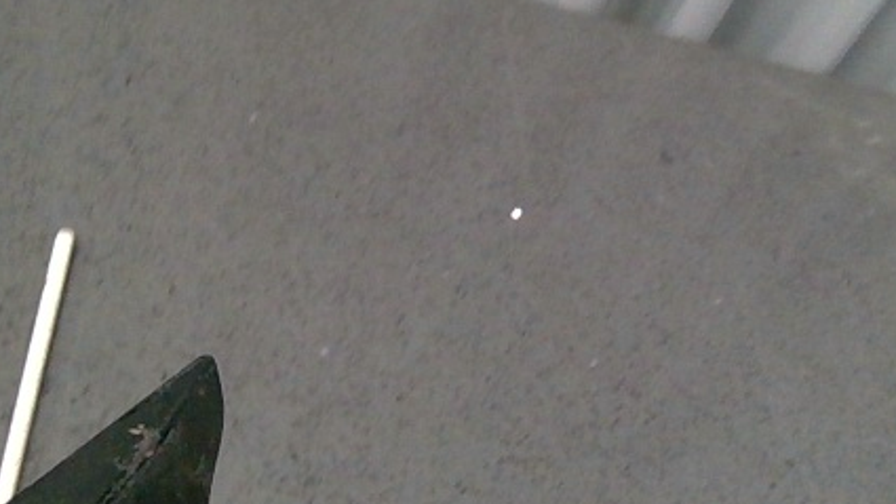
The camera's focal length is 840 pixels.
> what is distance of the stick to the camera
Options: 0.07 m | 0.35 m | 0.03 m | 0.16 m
0.35 m
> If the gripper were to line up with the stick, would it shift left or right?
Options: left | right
left
